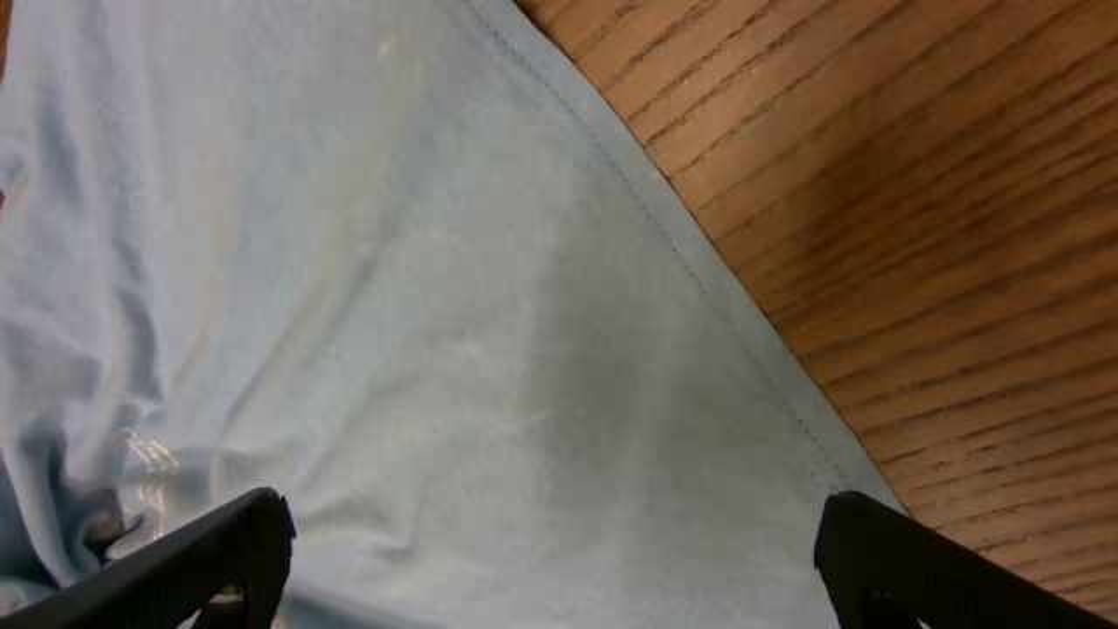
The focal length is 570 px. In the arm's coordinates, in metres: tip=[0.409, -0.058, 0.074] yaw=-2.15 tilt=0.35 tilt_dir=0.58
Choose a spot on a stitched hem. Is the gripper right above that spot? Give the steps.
Stitched hem: pixel (699, 282)
Spot straight below the gripper: (642, 354)
Gap right in the image: about 0.015 m
Gap up in the image: about 0.023 m
Image right, in the arm's axes = (cos(yaw), sin(yaw)) = (cos(-2.15), sin(-2.15)) = (-0.547, -0.837)
Image up, in the arm's axes = (-sin(yaw), cos(yaw)) = (0.837, -0.547)
Move = gap right * image right + gap up * image up = 0.015 * (-0.547, -0.837) + 0.023 * (0.837, -0.547) = (0.011, -0.025) m
Target = tip + move = (0.409, -0.058) + (0.011, -0.025) = (0.420, -0.083) m
Length of the move = sqrt(0.011^2 + (-0.025)^2) = 0.027 m
Lined up (within 0.02 m)? 0.027 >= 0.02, so no
